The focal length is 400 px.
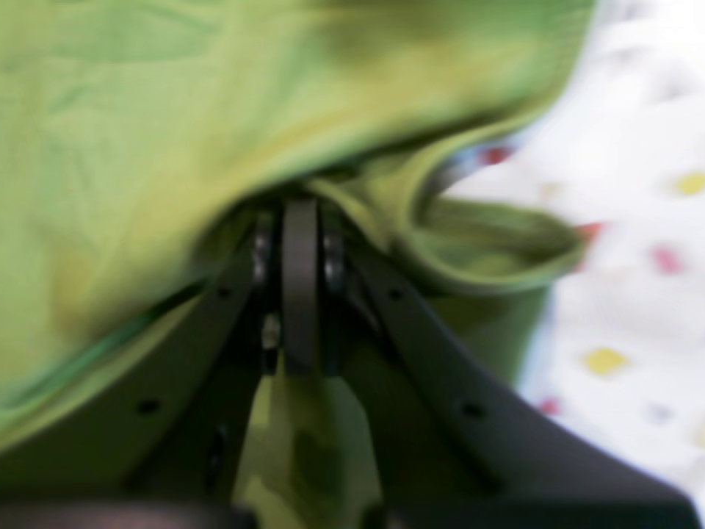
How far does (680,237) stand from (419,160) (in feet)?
0.225

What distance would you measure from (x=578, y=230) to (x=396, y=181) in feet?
0.162

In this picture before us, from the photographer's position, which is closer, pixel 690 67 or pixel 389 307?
pixel 389 307

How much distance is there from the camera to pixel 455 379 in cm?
6.4

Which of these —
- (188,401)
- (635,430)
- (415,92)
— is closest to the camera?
(188,401)

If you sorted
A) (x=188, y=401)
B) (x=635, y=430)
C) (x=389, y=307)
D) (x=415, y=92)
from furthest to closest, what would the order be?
(x=635, y=430) > (x=415, y=92) > (x=389, y=307) > (x=188, y=401)

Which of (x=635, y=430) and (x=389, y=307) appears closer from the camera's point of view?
(x=389, y=307)

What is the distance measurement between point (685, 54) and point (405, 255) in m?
0.079

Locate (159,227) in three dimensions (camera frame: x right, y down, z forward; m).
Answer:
(-0.057, -0.011, 0.112)

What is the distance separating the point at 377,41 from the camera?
10.1cm

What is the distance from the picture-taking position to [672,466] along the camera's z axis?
12.2 centimetres

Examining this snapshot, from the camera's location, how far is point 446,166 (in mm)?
102

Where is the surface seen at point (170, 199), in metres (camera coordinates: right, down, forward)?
(-0.053, -0.019, 0.112)

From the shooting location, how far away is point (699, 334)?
0.114 metres

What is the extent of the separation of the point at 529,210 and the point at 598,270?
0.99 inches

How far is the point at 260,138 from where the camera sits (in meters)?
0.106

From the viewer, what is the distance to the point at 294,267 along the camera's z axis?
92mm

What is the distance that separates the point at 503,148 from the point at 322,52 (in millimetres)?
51

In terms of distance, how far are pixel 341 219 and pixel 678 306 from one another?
0.090 metres

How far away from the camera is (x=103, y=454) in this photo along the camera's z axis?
0.150 feet

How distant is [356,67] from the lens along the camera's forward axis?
0.102 metres

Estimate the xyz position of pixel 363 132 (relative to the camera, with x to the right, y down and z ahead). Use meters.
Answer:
(0.002, -0.033, 0.102)
